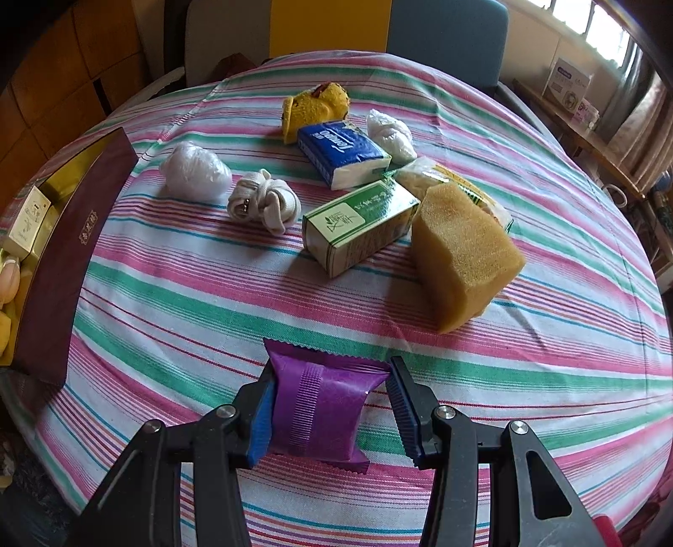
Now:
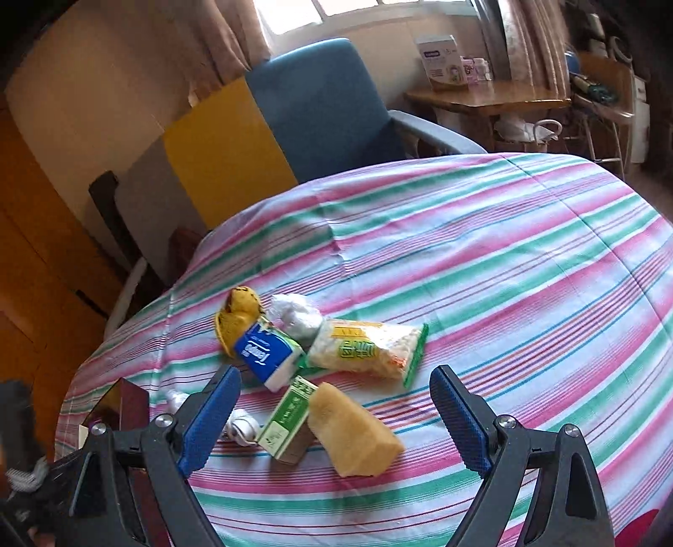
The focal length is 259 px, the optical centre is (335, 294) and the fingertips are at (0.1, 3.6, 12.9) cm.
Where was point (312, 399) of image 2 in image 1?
[432, 191]
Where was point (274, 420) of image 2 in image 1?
[344, 202]
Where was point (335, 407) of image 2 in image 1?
[465, 208]
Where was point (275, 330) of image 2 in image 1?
[364, 134]
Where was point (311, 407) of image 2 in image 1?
[431, 198]
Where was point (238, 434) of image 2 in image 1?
[273, 205]
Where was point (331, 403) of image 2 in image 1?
[461, 203]
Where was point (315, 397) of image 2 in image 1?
[438, 191]
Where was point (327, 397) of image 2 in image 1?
[456, 195]
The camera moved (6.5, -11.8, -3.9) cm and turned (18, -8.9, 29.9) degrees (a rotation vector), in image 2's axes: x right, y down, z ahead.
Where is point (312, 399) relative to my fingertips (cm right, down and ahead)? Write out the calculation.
Match in image 1: (432, 191)
Lens distortion: too large to triangulate
Estimated depth ≈ 17.4 cm
Right of the camera ≈ -1.6 cm
Down from the camera ≈ 7.5 cm
Offset = (right, down, depth) - fingertips = (-1.6, 7.5, 17.4) - (0.1, 3.6, 12.9) = (-1.7, 3.9, 4.5) cm
Between the fingers? no
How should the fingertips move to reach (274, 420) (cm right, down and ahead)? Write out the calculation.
Match in image 1: (344, 202)
Lens distortion: too large to triangulate
Estimated depth ≈ 19.8 cm
Right of the camera ≈ -5.2 cm
Down from the camera ≈ 10.8 cm
Offset = (right, down, depth) - fingertips = (-5.2, 10.8, 19.8) - (0.1, 3.6, 12.9) = (-5.3, 7.2, 6.9) cm
Between the fingers? no
